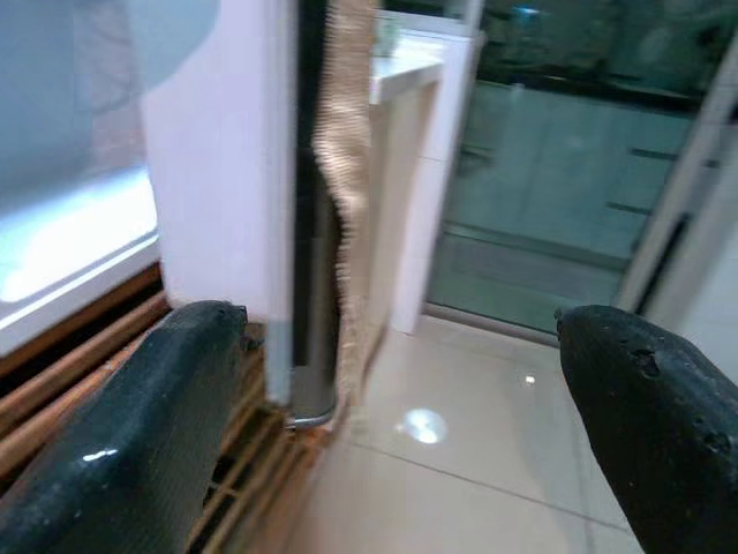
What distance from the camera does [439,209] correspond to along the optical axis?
1.18 meters

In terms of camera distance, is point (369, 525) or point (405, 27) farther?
point (405, 27)

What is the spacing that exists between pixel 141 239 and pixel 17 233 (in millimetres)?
86

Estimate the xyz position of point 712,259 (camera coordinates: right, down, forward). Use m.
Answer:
(0.775, -0.028, 1.048)

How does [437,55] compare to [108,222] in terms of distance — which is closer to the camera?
[108,222]

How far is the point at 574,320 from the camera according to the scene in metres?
0.10

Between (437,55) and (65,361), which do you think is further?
(437,55)

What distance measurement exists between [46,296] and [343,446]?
0.80 m

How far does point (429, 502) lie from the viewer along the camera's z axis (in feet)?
2.99

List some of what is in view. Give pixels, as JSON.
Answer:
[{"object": "beige cloth", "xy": [347, 196]}]

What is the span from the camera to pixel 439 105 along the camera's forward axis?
1.07 meters

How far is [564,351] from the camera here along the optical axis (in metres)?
0.10

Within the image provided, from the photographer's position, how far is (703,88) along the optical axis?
1042 mm

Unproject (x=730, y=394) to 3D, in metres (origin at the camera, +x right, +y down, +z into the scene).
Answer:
(0.050, 0.017, 0.064)

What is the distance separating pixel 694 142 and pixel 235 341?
128.2cm

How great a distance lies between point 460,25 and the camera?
1013 millimetres

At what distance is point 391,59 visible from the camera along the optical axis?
0.96 metres

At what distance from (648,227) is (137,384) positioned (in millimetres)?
1344
